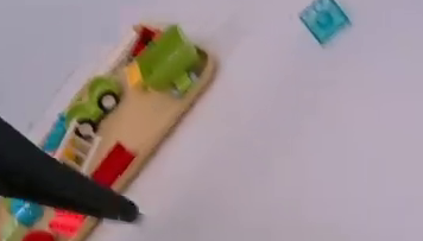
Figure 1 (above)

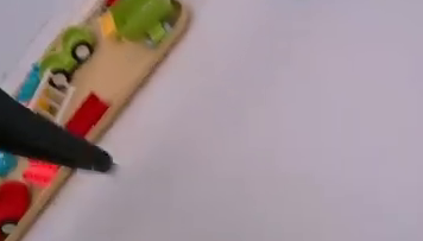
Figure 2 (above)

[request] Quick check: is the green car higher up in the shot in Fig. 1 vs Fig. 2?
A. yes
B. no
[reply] B
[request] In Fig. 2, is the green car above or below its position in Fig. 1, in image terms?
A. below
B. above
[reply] B
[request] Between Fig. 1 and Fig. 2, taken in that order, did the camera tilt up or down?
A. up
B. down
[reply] B
